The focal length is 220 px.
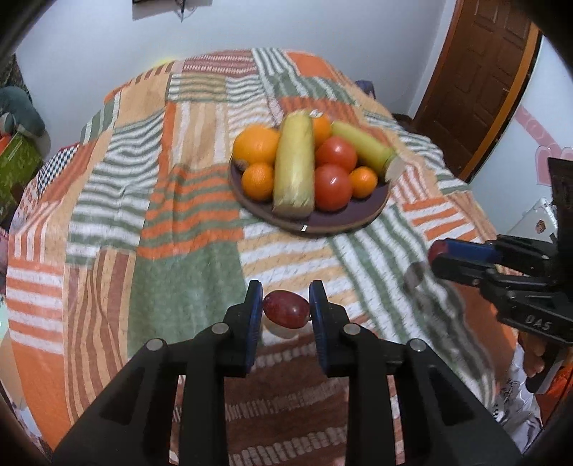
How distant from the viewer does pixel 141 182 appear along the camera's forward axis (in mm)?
239

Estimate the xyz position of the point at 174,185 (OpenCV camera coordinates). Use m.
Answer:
(-0.124, -0.050, 0.217)

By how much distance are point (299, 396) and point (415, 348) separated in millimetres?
99

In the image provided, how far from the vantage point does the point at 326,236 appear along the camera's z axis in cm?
21.0

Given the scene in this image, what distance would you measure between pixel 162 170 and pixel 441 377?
32.0 cm

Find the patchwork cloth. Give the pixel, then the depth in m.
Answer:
[186,272], 0.176 m

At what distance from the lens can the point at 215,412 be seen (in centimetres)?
4.1

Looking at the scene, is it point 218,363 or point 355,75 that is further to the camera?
point 355,75

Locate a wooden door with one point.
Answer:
(476, 82)

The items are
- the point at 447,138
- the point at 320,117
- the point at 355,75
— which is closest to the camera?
the point at 320,117

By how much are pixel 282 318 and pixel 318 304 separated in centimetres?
2.7

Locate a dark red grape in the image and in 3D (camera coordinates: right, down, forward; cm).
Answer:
(287, 309), at (0.0, 4.1, 11.1)

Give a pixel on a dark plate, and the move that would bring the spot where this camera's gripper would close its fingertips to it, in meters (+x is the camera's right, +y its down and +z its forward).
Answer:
(337, 220), offset (0.049, -0.045, 0.082)

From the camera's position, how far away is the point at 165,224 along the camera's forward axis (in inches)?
7.75

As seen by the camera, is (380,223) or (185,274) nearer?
(185,274)

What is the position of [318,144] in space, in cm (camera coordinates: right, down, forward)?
(3.6, -10.1, 24.3)

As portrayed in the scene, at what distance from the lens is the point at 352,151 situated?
228 mm

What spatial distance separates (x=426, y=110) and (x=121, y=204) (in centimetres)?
230.8

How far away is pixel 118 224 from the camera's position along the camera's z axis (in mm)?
177

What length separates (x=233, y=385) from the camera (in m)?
0.122

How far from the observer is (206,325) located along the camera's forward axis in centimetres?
15.0
